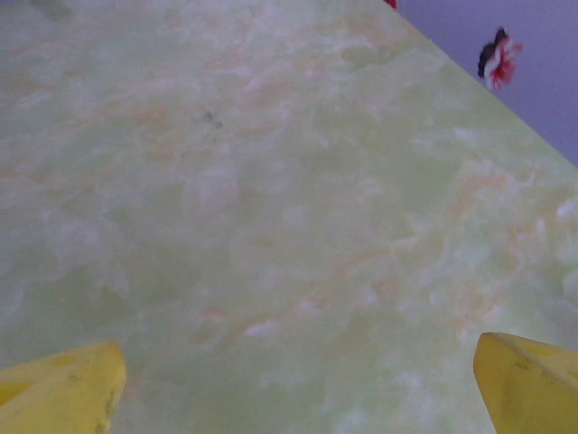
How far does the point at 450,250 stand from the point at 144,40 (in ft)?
0.90

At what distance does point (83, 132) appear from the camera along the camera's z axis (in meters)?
0.23

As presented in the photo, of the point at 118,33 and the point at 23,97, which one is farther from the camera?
the point at 118,33

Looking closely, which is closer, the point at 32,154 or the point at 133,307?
the point at 133,307

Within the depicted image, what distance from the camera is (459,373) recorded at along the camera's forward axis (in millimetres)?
149

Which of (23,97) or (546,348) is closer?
(546,348)

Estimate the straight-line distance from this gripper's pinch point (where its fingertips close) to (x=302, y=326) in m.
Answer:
0.07

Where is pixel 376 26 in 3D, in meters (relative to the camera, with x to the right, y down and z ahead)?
(0.070, -0.158, 0.289)

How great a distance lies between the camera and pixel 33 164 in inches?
8.33

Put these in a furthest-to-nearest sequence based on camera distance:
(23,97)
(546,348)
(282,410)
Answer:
(23,97) > (282,410) > (546,348)

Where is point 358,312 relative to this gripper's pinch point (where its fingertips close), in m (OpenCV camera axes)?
(0.029, 0.008, 0.071)

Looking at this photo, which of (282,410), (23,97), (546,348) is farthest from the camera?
(23,97)

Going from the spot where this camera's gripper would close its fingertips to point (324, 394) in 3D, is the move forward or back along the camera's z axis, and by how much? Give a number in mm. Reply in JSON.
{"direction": "forward", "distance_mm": 52}

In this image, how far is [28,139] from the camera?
22.2 centimetres

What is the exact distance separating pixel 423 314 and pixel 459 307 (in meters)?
0.02

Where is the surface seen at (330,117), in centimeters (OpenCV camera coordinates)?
(2.6, -6.6, 23.2)

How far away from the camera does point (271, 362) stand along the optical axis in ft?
0.50

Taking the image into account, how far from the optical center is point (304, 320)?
162mm

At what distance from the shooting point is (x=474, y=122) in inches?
9.02

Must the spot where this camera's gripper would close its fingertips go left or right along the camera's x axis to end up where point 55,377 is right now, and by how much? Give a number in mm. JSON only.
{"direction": "left", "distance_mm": 50}

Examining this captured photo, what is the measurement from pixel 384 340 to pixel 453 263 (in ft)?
0.18

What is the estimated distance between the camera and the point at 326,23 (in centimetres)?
29.1

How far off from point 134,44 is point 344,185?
0.686ft

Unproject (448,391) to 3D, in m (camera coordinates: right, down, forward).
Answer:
(0.065, 0.073, 0.145)

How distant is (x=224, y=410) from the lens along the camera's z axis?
0.14 m

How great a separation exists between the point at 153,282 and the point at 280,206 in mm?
76

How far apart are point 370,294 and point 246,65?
0.19 metres
